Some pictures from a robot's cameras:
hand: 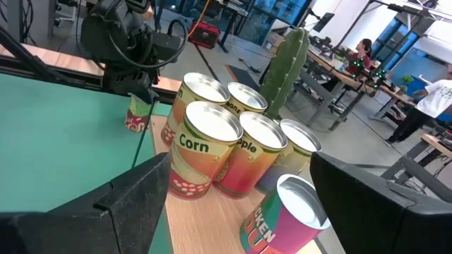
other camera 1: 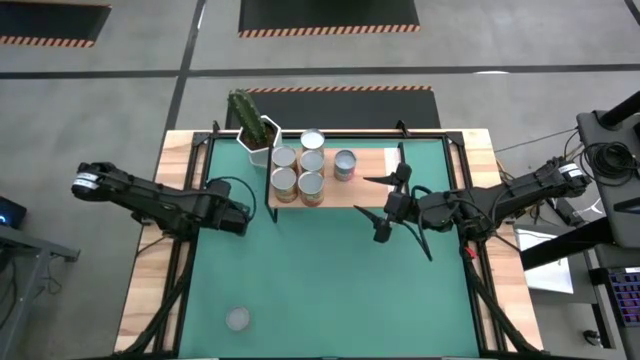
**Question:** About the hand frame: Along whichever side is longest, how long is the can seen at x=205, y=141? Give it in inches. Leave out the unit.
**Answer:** 4.6

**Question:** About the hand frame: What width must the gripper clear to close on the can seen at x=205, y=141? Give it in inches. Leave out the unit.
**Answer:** 2.5

